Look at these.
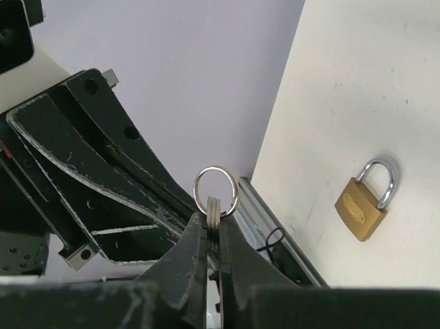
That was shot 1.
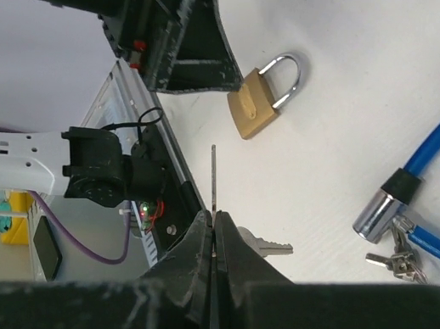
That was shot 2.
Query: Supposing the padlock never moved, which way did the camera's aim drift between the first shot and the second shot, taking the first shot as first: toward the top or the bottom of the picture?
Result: The bottom.
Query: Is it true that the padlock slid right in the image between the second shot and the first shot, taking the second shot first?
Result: Yes.
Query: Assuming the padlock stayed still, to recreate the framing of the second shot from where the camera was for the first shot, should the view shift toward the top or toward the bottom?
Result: Toward the bottom.
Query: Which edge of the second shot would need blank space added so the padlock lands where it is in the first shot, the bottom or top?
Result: Top.
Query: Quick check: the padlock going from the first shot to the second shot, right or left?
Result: Left.
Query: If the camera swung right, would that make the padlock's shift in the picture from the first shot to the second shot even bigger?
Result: Yes.
